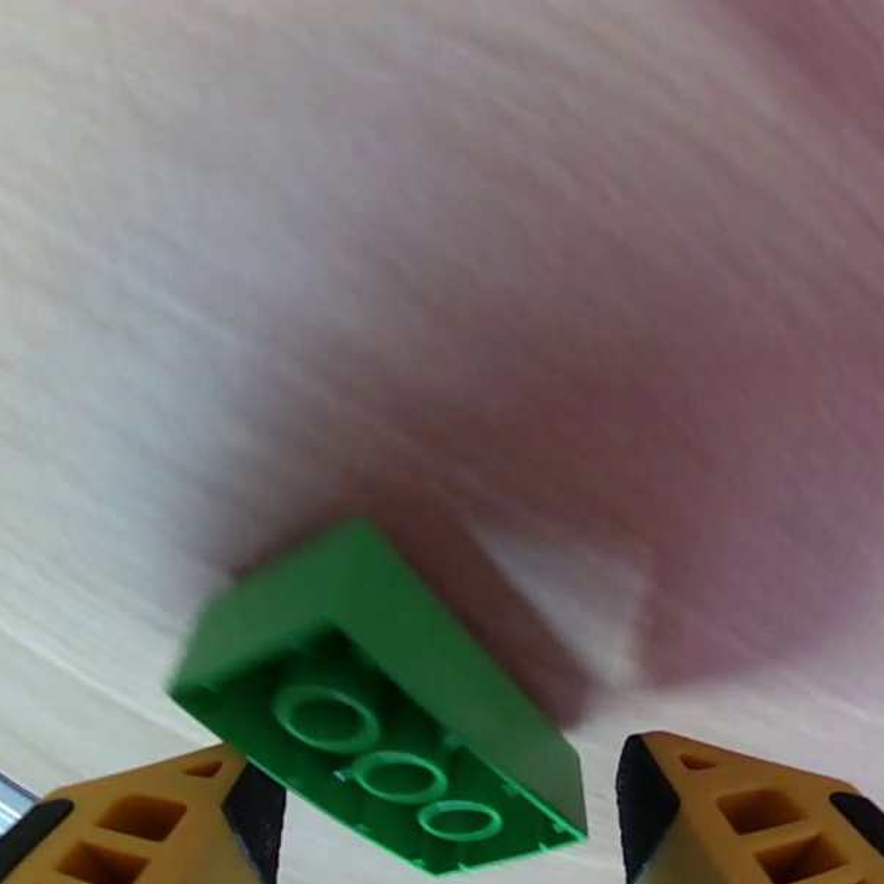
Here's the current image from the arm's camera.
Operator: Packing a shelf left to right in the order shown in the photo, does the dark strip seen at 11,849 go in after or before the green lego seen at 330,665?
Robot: Before
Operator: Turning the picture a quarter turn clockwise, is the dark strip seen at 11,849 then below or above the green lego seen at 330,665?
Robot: Above
